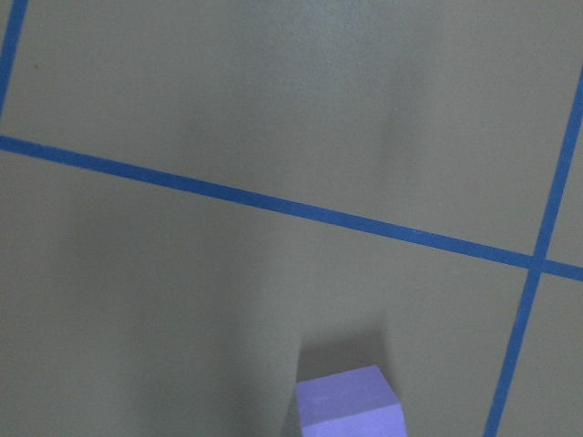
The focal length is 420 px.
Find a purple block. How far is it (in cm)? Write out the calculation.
Location: (352, 402)
Endpoints: (300, 413), (397, 400)
Size in the image = √((397 - 300)² + (413 - 400)²) = 98 px
Actual size ≈ 6.1 cm
Distance = focal length · actual size / size in the image = 420 · 6.1 / 98 = 26.1 cm
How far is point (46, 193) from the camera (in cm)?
29.1
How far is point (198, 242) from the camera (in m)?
0.298
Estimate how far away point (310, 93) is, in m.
0.297
